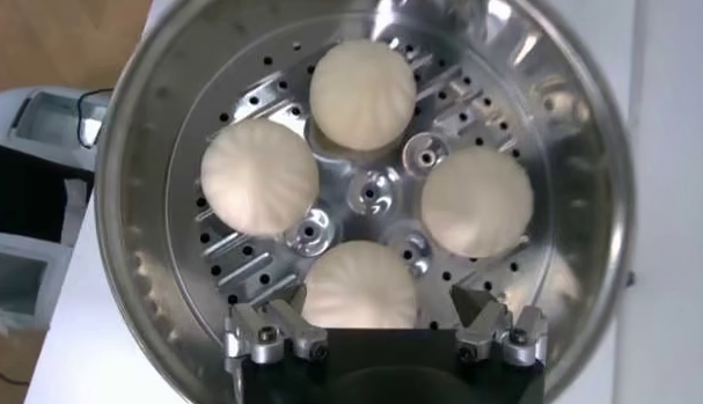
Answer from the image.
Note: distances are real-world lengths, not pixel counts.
Question: How far would I have to move to get from the spot at <329, 247> to the spot at <698, 228> in a straight line? Roughly is fine.
Answer: 47 cm

Question: how far away is the spot at <13, 235> from the spot at <317, 80>
Roughly is fine.
Answer: 93 cm

Question: Depth estimate for the spot at <13, 235>, please. Roughly is fine.
Answer: 83 cm

